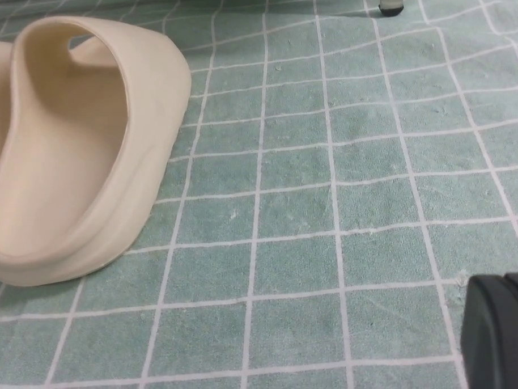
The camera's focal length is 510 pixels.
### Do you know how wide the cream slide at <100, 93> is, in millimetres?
99 mm

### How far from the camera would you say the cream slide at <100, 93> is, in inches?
14.9 in

